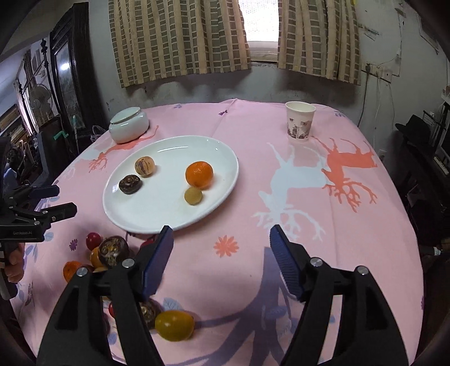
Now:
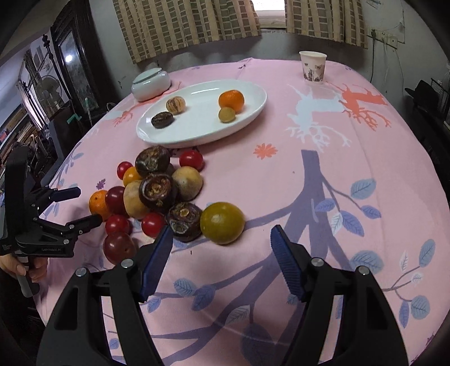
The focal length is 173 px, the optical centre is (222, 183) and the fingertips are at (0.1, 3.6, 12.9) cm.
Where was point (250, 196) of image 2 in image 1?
[204, 298]
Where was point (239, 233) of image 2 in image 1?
[189, 334]
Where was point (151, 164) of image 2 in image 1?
[111, 261]
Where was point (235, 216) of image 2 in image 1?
[184, 325]
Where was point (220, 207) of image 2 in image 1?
[171, 317]
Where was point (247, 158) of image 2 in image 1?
[206, 254]
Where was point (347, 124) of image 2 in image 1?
[325, 206]
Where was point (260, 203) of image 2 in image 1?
[212, 306]
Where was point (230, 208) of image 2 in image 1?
[180, 319]
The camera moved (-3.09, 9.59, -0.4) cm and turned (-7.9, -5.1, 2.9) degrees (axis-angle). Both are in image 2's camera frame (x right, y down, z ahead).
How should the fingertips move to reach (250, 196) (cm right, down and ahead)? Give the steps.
Same point in image 1: (204, 298)
Lens distortion: too large to triangulate
Depth ~ 19.2 cm
Right of the camera = (x - centre x) * depth / focal length = (250 - 222) * 19.2 / 173 = 3.1 cm
Down from the camera = (y - centre y) * depth / focal length = (196 - 183) * 19.2 / 173 = 1.4 cm
Offset = (right, down, depth) - fingertips = (3.1, 1.4, 19.2) - (0.1, 3.6, 12.9) = (3.0, -2.2, 6.3) cm
Would closing now pinch that exact spot? no
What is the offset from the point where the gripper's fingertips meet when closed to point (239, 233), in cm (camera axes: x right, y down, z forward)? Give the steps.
Same point in image 1: (189, 334)
Lens distortion: too large to triangulate
Depth ~ 15.3 cm
Right of the camera = (x - centre x) * depth / focal length = (239 - 222) * 15.3 / 173 = 1.5 cm
Down from the camera = (y - centre y) * depth / focal length = (233 - 183) * 15.3 / 173 = 4.4 cm
Offset = (right, down, depth) - fingertips = (1.5, 4.4, 15.3) - (0.1, 3.6, 12.9) = (1.4, 0.8, 2.4) cm
Would closing now pinch that exact spot? no
